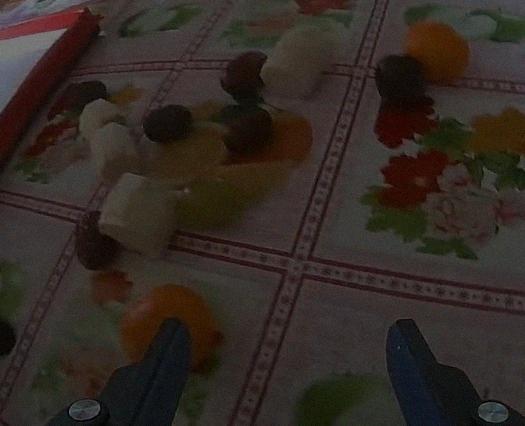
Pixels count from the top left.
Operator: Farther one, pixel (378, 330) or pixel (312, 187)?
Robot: pixel (312, 187)
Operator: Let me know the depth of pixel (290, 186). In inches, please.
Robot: 7.8 inches
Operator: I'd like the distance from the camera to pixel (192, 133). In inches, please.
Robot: 9.2 inches
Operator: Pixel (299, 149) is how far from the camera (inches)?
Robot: 8.2 inches
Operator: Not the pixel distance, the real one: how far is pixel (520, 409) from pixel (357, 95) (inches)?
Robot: 6.7 inches
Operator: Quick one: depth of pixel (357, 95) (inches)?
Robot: 8.6 inches
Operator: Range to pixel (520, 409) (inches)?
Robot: 4.6 inches
